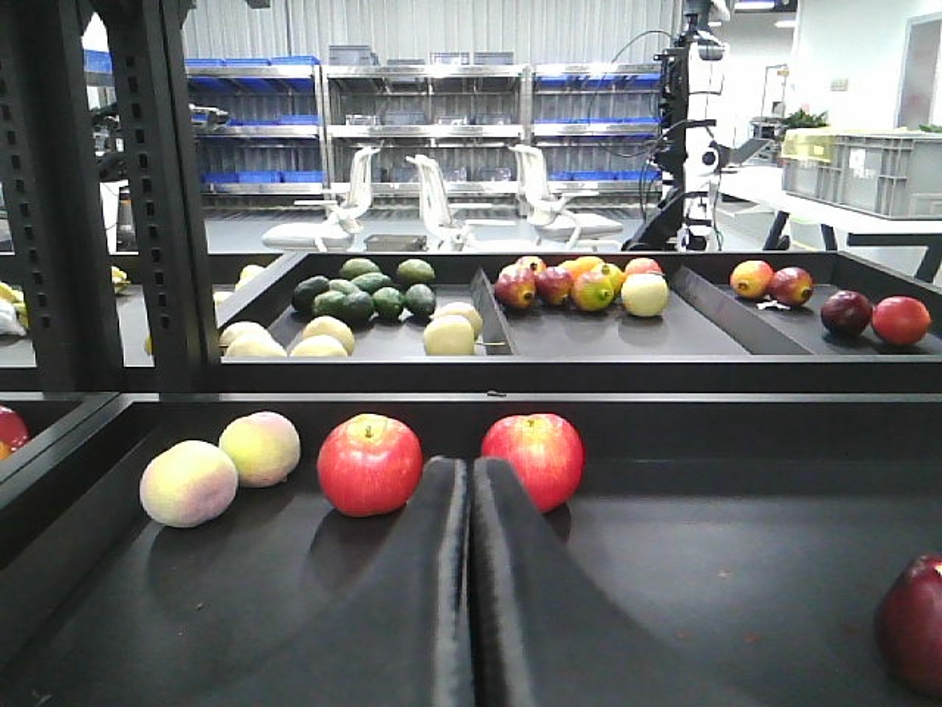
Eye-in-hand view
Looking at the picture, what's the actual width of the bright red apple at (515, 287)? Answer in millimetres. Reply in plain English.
The width across the bright red apple at (515, 287) works out to 74 millimetres.
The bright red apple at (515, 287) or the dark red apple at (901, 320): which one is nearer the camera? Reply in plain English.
Comparing the bright red apple at (515, 287) and the dark red apple at (901, 320), the smaller distance from the camera belongs to the dark red apple.
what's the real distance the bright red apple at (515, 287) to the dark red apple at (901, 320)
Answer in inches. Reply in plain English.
Between the bright red apple at (515, 287) and the dark red apple at (901, 320), the distance is 24.3 inches.
